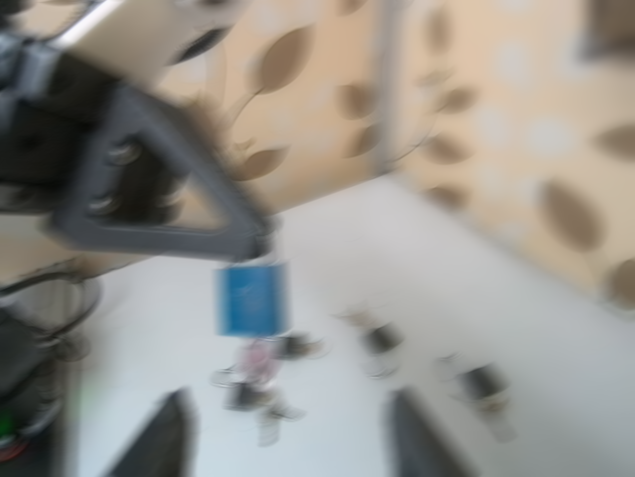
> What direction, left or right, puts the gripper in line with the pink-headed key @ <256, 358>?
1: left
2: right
1: left
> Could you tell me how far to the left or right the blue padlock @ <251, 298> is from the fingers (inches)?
left 0.5 inches
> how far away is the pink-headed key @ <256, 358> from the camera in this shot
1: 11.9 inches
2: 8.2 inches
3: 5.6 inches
3: 5.6 inches
